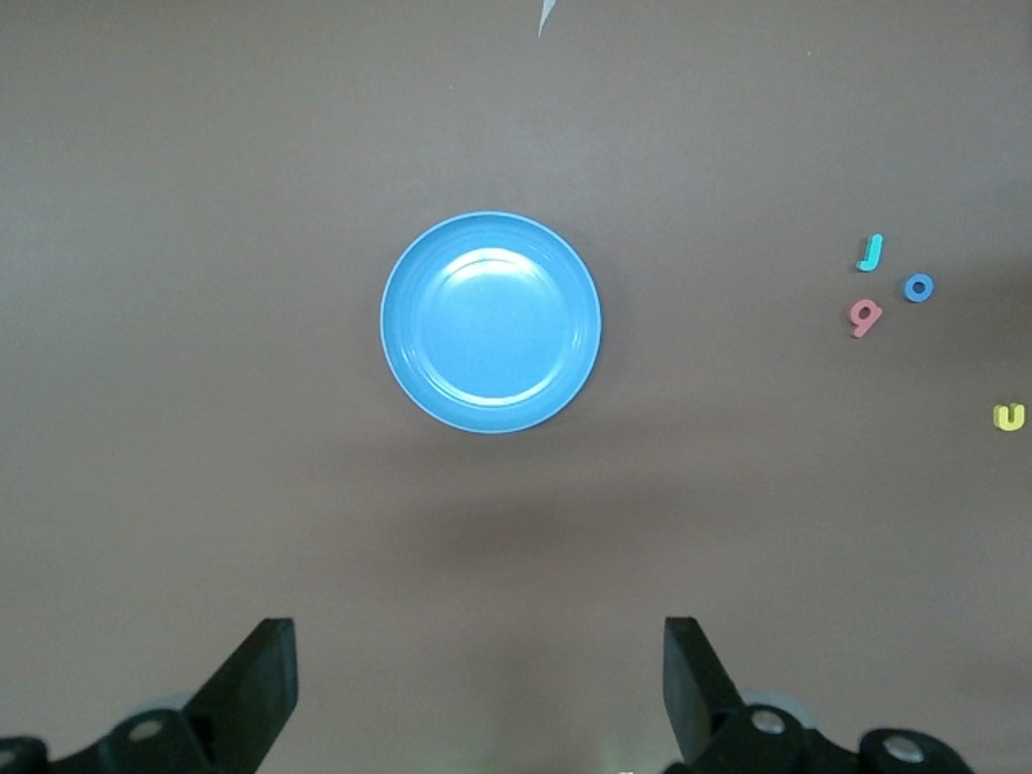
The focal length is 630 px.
The blue plate located at x=489, y=310 — how wide is it in reality, in cm? No need to be exact. Answer in JSON. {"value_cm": 20}
Camera-to-blue plate located at x=489, y=310 range, in cm? No need to be exact. Answer in JSON. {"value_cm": 57}
